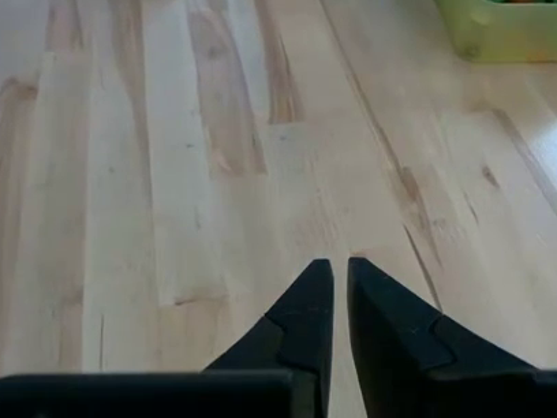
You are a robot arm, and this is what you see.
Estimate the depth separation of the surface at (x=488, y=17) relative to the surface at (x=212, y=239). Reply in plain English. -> Estimated 2.2 inches.
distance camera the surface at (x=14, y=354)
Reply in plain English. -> That's 10.6 inches.
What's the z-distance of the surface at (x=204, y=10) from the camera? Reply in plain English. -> 18.1 inches.
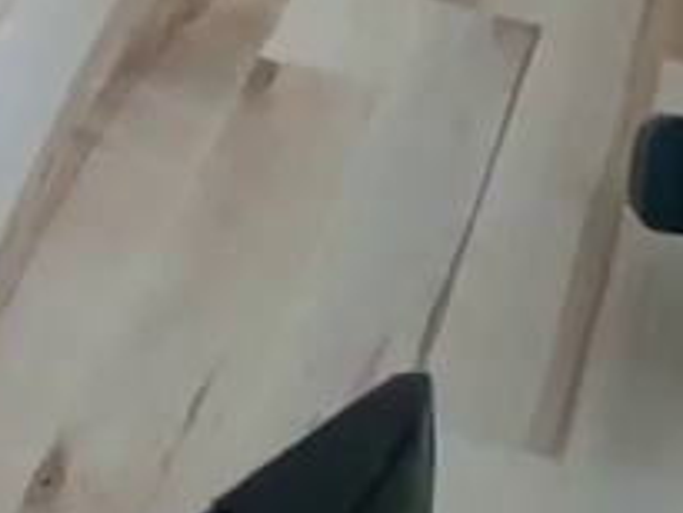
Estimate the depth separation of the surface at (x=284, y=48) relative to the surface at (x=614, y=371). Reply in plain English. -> Estimated 2.8 inches.
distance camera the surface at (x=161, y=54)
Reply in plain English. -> That's 14.7 inches.
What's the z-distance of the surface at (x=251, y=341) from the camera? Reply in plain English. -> 12.3 inches.
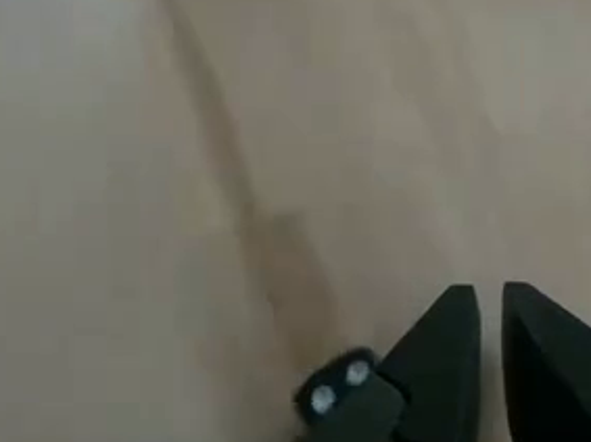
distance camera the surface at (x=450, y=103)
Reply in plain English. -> That's 5.2 inches.
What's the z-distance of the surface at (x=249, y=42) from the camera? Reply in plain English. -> 5.7 inches.
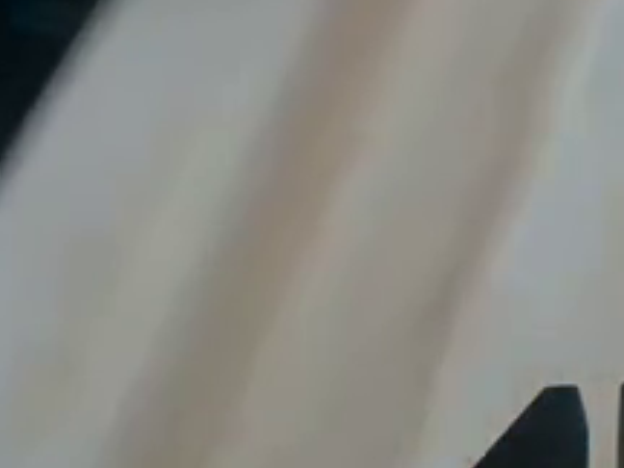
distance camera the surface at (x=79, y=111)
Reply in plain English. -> That's 11.2 inches.
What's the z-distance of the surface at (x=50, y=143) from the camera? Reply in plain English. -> 11.1 inches.
